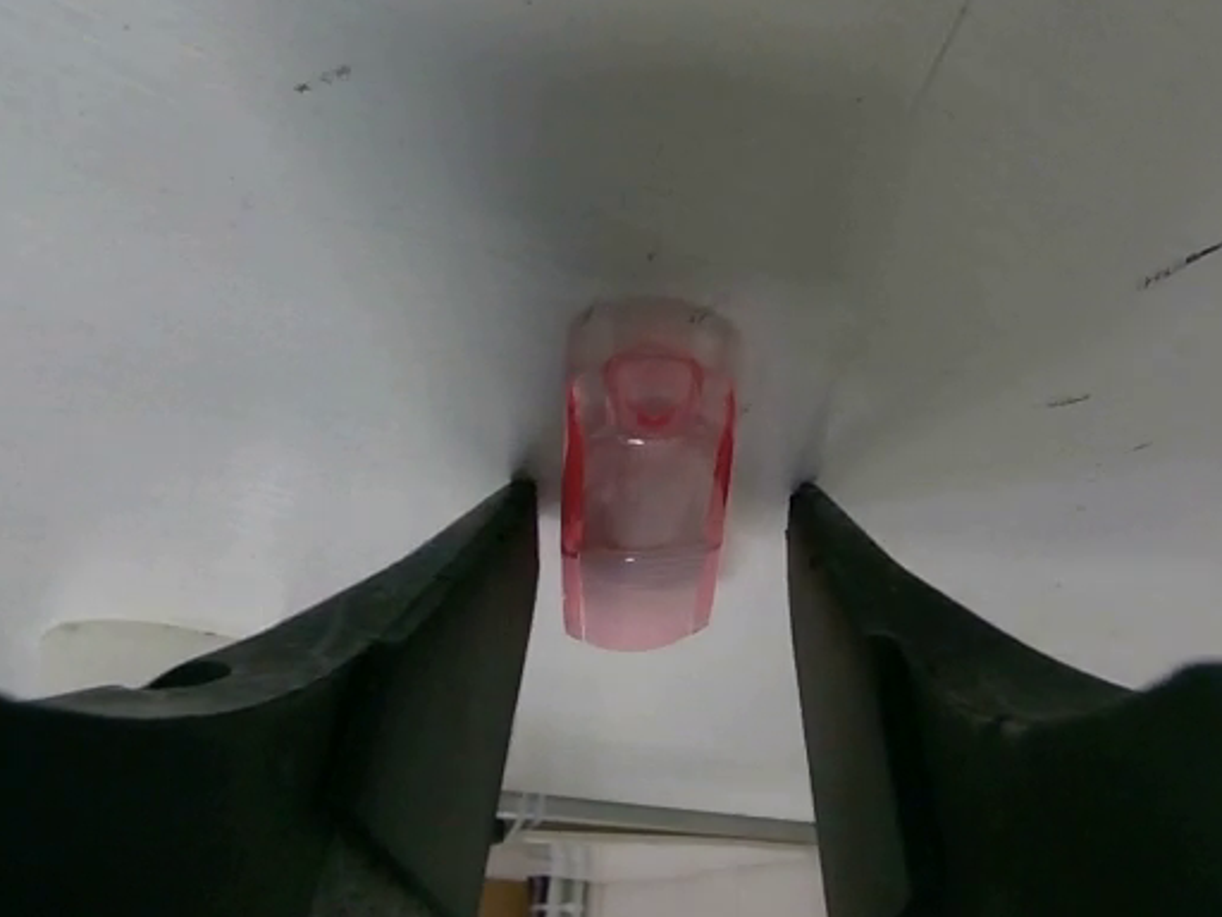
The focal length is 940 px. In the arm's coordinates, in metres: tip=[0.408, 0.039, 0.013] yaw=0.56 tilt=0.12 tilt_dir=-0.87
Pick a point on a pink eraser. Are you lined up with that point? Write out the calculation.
Pink eraser: pixel (647, 507)
Where the gripper would land: (659, 500)
Error right in the picture ≈ 0.000 m
Error up in the picture ≈ 0.027 m
Picture right, in the arm's axes = (cos(yaw), sin(yaw)) = (cos(0.56), sin(0.56)) = (0.847, 0.531)
Picture up, in the arm's axes = (-sin(yaw), cos(yaw)) = (-0.531, 0.847)
Move = error right × picture right + error up × picture up = 0.000 × (0.847, 0.531) + 0.027 × (-0.531, 0.847) = (-0.014, 0.023) m
Target = tip + move = (0.408, 0.039) + (-0.014, 0.023) = (0.394, 0.062) m
Distance to move = √((-0.014)² + 0.023²) = 0.027 m
Lined up (within 0.02 m)? 0.027 ≥ 0.02, so no
